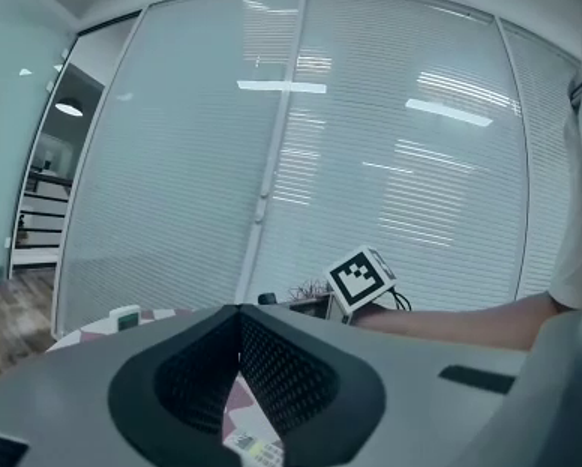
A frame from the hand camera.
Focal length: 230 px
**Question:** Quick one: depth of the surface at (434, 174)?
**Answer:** ~80.1 cm

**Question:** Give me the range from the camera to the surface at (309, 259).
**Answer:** ~82.9 cm

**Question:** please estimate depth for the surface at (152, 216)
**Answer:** ~87.1 cm

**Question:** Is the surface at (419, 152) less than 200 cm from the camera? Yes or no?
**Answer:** yes

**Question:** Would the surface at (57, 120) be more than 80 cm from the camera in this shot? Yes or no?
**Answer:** yes

